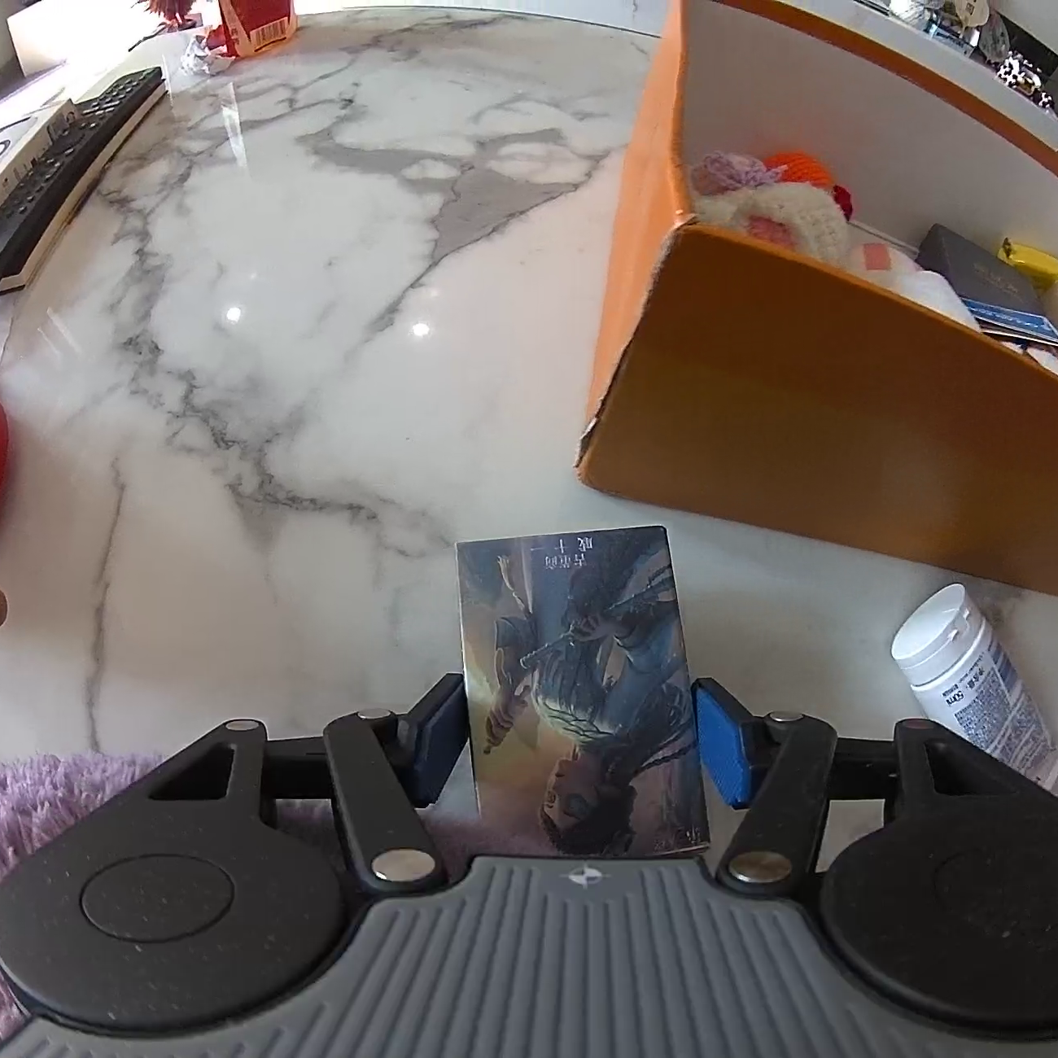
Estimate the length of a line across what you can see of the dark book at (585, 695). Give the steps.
Real span ≈ 5.2 cm
Endpoints: (468, 707), (690, 686)
Apparent span = √((690 - 468)² + (707 - 686)²) = 223 px
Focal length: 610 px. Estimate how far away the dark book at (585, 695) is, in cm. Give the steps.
Distance = focal length · real span / apparent span = 610 · 5.2 / 223 = 14.2 cm
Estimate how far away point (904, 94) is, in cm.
20.4
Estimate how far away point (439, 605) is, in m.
0.185
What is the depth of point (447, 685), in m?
0.135
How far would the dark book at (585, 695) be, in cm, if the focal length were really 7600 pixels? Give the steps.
Distance = focal length · real span / apparent span = 7600 · 5.2 / 223 = 177.2 cm
